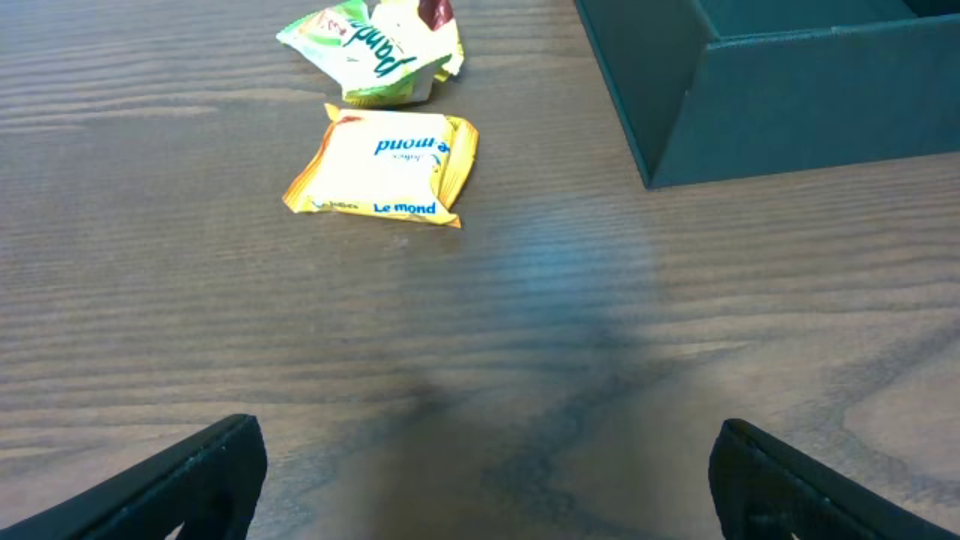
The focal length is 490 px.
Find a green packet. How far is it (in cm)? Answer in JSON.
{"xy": [381, 65], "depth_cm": 23.7}
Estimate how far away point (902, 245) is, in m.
0.215
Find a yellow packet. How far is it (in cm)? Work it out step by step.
Pixel: (387, 170)
Endpoints: (313, 158), (468, 172)
Size in pixels = sqrt((468 - 313)**2 + (172 - 158)**2) = 156 px
Physical size ~ 7.2 cm
Distance = focal length * physical size / size in pixels = 490 * 7.2 / 156 = 22.6 cm
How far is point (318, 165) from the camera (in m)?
0.222
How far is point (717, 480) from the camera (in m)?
0.093
